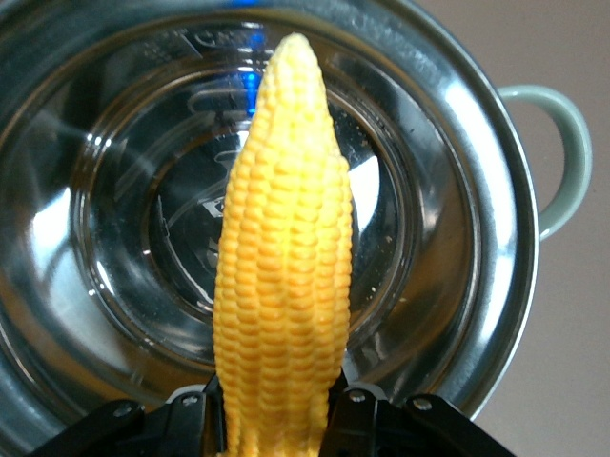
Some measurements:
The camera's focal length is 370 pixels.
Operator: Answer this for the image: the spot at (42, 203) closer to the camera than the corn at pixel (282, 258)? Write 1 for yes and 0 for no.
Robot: 0
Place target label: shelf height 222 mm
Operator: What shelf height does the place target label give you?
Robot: 222 mm
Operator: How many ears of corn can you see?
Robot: I can see one ear of corn.
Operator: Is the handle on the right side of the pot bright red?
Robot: No, the handle on the right is pale green.
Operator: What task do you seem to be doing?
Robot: I seem to be moving an ear of corn into or out of a metal pot.
